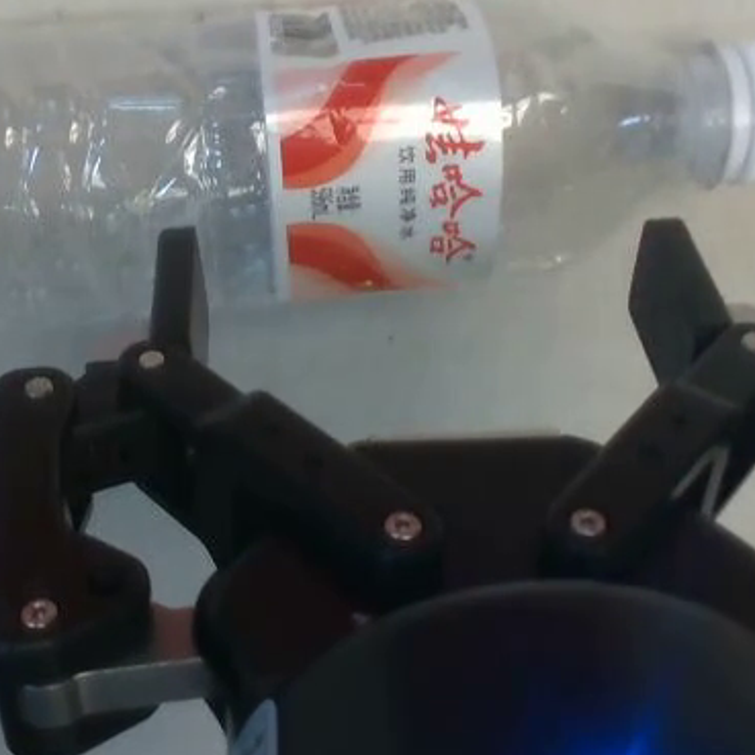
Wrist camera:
Tell me the move, in the camera's own directions (left/right, up/down, forward/back), that brings the bottle near (404, 140) to where the label near (381, 86) is. (in centimeters) A rough figure will do. Positive means left and up and forward. 0, 1, 0
Is the label under 2 cm across? True or false? false
